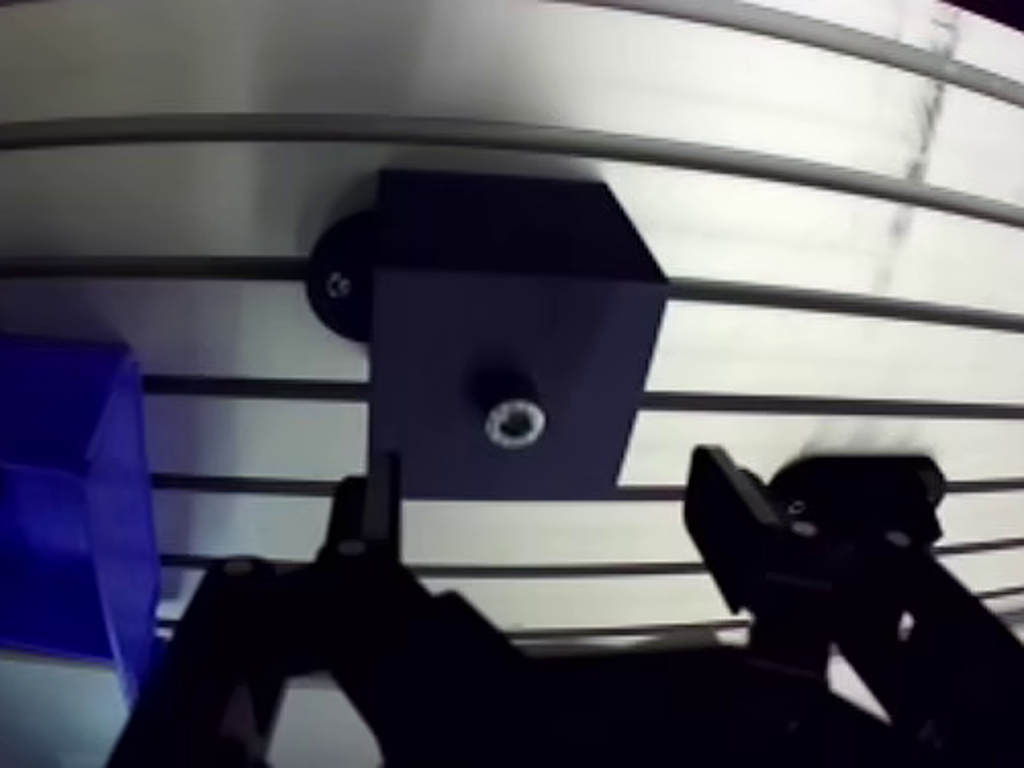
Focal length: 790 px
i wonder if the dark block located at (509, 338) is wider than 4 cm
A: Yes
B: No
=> A
